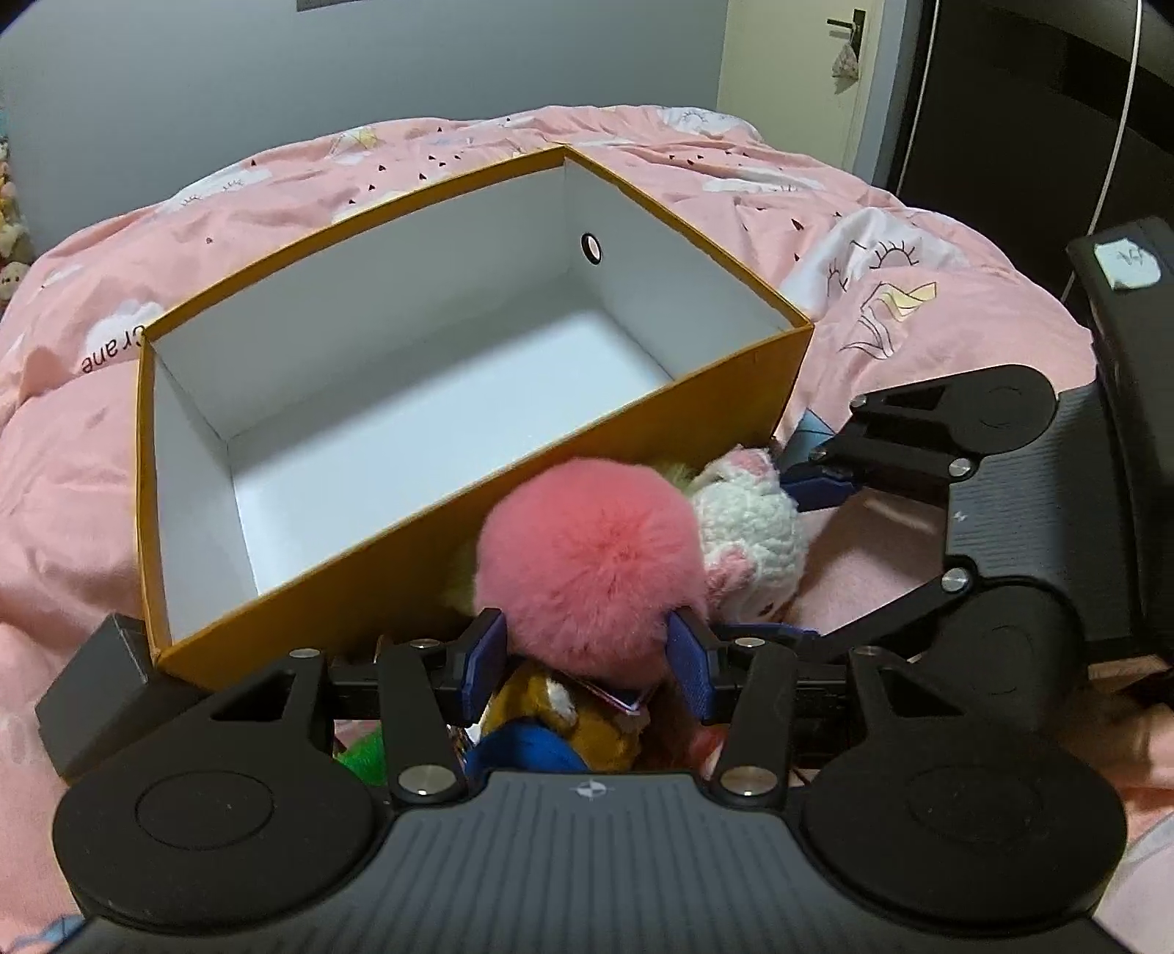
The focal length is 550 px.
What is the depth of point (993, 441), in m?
0.139
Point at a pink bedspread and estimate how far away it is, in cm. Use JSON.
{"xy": [907, 296], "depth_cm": 27.0}
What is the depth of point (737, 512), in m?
0.186
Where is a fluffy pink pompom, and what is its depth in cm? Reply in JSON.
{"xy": [585, 558], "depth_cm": 15.1}
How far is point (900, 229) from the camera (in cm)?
40.5
